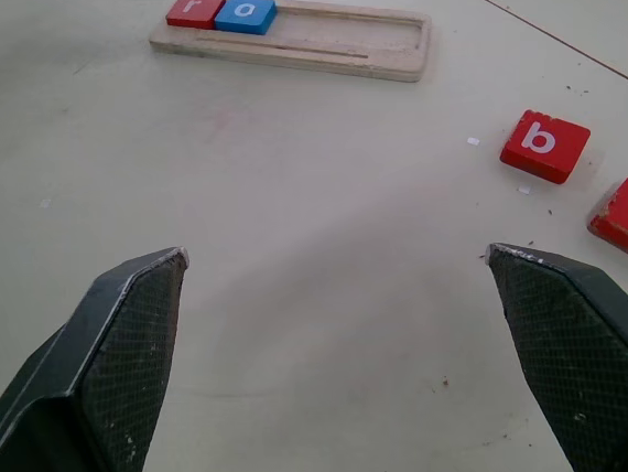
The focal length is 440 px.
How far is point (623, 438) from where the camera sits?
0.062 m

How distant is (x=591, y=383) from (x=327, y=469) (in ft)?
0.305

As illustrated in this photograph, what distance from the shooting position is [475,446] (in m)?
0.127

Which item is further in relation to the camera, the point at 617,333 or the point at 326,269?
the point at 326,269

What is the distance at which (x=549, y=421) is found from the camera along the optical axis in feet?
0.264

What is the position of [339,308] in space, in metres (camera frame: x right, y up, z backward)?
(0.010, -0.027, -0.165)

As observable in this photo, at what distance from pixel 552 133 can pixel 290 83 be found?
0.138m

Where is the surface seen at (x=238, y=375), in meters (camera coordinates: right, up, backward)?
(-0.027, -0.049, -0.152)

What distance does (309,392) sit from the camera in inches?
5.89

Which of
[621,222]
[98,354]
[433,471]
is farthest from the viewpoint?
[621,222]

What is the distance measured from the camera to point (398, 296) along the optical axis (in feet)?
0.543

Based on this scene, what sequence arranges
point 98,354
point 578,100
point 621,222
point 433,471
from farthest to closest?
1. point 578,100
2. point 621,222
3. point 433,471
4. point 98,354

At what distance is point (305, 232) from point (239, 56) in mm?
135

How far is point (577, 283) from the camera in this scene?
0.238ft

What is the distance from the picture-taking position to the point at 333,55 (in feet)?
0.827

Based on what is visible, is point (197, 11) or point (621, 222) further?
point (197, 11)

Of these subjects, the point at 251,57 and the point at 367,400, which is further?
the point at 251,57

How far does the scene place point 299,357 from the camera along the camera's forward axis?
156 millimetres

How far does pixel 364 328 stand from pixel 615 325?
0.102 m

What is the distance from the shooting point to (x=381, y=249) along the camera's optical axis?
17.8 centimetres

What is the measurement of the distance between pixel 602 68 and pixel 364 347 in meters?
0.205

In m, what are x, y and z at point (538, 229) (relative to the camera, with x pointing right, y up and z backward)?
(0.095, 0.003, -0.184)

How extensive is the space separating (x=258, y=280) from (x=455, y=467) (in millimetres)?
92
